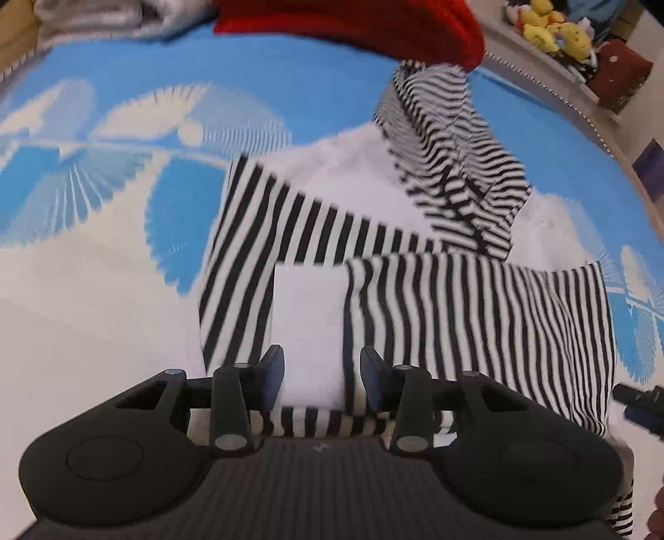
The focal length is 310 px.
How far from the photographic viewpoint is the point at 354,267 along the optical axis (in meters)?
0.258

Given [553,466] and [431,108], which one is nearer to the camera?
[553,466]

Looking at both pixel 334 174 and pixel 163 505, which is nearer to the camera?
pixel 163 505

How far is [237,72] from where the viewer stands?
394 millimetres

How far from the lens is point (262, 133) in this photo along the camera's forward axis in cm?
32.8

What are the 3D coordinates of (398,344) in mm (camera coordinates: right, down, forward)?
(57, 51, 235)

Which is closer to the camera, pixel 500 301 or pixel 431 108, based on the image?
pixel 500 301

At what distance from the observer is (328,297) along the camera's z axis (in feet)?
0.794

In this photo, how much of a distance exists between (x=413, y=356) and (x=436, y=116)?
341mm

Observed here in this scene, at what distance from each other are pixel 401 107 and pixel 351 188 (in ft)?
0.714

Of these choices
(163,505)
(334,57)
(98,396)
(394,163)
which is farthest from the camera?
(334,57)

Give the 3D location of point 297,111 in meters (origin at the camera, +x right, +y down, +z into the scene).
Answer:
(-0.037, -0.223, 0.362)

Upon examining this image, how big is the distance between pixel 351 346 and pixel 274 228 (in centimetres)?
11.6

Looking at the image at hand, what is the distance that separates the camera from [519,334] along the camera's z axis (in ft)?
0.850

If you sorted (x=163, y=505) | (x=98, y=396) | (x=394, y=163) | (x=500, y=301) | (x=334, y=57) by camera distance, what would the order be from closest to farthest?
(x=163, y=505)
(x=98, y=396)
(x=500, y=301)
(x=394, y=163)
(x=334, y=57)

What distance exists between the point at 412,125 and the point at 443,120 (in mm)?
48

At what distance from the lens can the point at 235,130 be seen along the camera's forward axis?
0.324 m

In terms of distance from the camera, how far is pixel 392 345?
9.18 inches

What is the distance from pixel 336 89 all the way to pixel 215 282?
14.29 inches

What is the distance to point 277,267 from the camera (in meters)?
0.243

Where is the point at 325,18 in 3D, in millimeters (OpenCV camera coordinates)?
(-1, -521, 447)

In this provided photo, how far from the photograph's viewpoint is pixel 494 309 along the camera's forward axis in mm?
268

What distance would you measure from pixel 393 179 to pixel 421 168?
5.3cm
